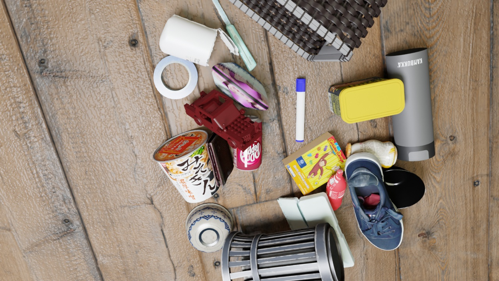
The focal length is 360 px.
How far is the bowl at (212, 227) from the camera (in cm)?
84.0
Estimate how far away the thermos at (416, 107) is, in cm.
79.1
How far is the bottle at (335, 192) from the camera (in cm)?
81.5
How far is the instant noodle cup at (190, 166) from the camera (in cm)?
77.1
